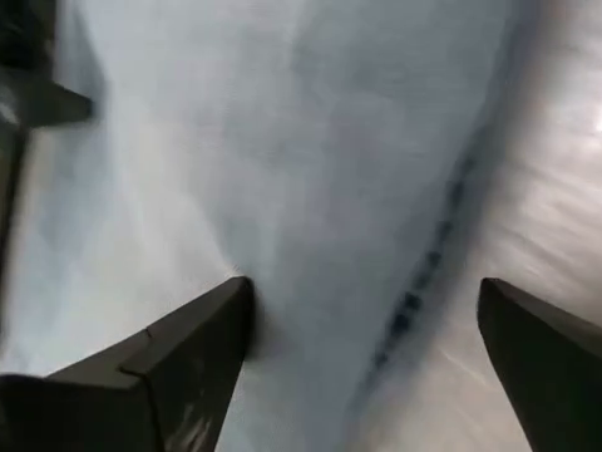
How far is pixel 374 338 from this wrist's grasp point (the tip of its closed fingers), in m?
0.021

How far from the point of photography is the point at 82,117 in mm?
223

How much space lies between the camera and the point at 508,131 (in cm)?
9.9

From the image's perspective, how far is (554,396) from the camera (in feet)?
0.244

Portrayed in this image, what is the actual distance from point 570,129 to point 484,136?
0.063 feet

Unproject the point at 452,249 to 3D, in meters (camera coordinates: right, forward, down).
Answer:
(0.041, 0.108, 0.006)

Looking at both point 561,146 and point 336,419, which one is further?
point 336,419

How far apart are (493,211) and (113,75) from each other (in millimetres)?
201

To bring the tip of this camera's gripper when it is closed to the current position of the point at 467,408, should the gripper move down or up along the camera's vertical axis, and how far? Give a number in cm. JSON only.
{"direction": "down", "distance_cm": 3.0}

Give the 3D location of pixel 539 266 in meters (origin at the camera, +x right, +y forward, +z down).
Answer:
(0.058, 0.095, 0.010)

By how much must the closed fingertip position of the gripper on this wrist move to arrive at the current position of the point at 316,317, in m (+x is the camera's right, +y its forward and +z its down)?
(-0.012, 0.027, 0.011)

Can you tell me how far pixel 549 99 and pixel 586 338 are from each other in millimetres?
57

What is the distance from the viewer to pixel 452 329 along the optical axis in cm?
10.9

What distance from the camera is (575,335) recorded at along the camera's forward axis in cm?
7.0

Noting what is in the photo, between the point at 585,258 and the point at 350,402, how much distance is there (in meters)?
0.080

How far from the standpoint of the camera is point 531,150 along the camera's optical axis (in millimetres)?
96

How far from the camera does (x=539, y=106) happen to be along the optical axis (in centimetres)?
9.4

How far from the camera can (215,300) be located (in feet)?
0.292

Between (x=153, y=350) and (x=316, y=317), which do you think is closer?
(x=153, y=350)

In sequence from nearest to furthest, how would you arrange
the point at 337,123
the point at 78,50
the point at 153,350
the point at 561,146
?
the point at 153,350 < the point at 561,146 < the point at 337,123 < the point at 78,50

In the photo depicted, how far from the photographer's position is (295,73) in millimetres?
141

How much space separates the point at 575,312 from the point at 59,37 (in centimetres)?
29.7

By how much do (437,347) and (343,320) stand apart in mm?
31

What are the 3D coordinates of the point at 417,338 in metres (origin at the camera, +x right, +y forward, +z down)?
(0.034, 0.114, 0.032)

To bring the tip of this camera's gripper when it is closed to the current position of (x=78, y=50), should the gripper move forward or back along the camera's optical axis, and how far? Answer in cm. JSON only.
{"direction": "forward", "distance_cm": 13.2}

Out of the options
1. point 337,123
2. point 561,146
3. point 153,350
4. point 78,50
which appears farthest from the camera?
point 78,50
